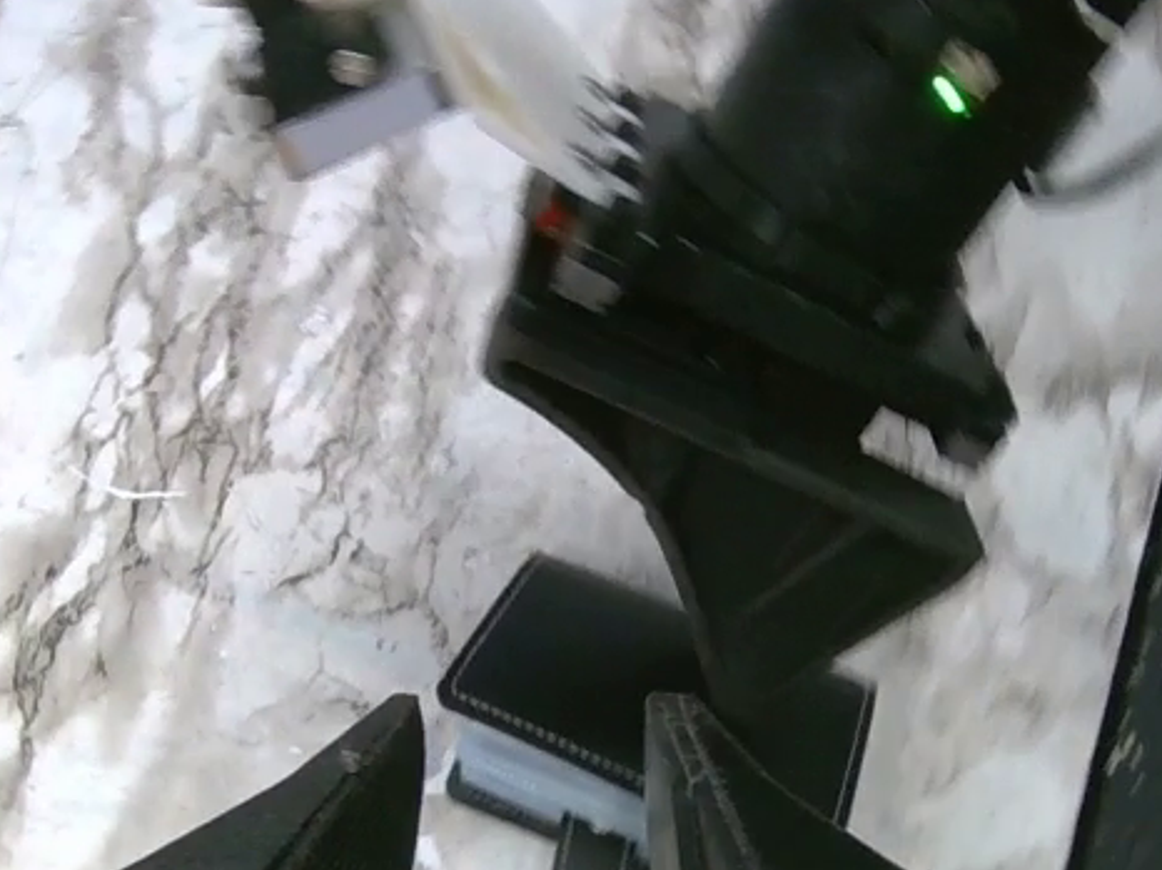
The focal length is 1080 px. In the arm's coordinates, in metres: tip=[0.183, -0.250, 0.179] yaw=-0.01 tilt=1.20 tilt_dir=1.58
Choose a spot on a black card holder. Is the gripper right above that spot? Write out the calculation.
Black card holder: at (579, 646)
Going straight down, the gripper lands at: (586, 827)
Error right in the image ≈ 0.000 m
Error up in the image ≈ 0.041 m
Image right, in the arm's axes = (cos(yaw), sin(yaw)) = (cos(-0.01), sin(-0.01)) = (1.000, -0.010)
Image up, in the arm's axes = (-sin(yaw), cos(yaw)) = (0.010, 1.000)
Move = error right * image right + error up * image up = 0.000 * (1.000, -0.010) + 0.041 * (0.010, 1.000) = (0.000, 0.041) m
New position = tip + move = (0.183, -0.250) + (0.000, 0.041) = (0.183, -0.209) m
Length of the move = sqrt(0.000^2 + 0.041^2) = 0.041 m
Lined up (within 0.02 m)? 0.041 >= 0.02, so no
